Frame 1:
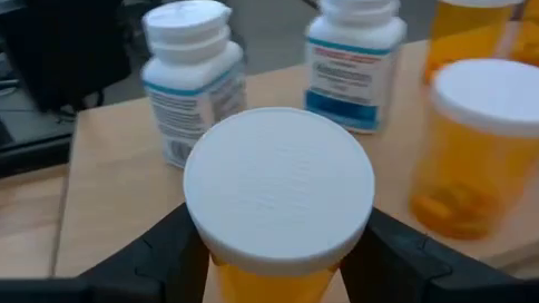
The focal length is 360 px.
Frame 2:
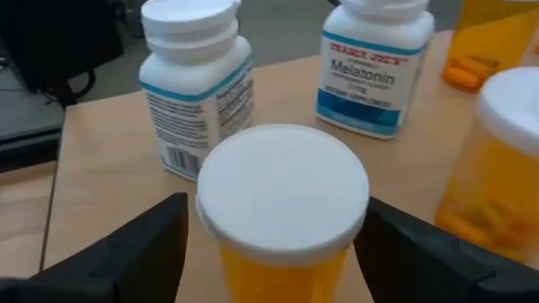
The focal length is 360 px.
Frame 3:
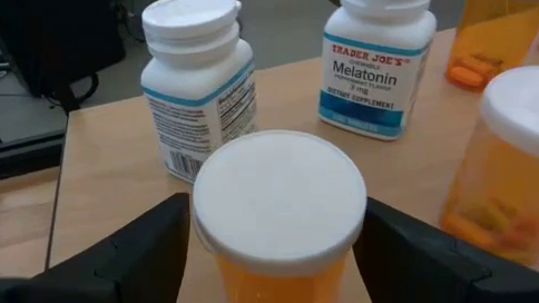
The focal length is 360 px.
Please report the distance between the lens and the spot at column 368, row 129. Around 20.4 cm.
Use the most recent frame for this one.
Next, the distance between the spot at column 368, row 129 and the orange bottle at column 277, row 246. About 13.6 cm, straight-line.
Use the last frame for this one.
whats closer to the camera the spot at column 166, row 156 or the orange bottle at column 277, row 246 I'd say the orange bottle at column 277, row 246.
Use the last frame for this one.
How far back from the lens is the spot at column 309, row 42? It's roughly 225.1 cm from the lens.
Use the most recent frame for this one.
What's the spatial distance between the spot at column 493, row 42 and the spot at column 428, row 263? Looks like 19.3 cm.
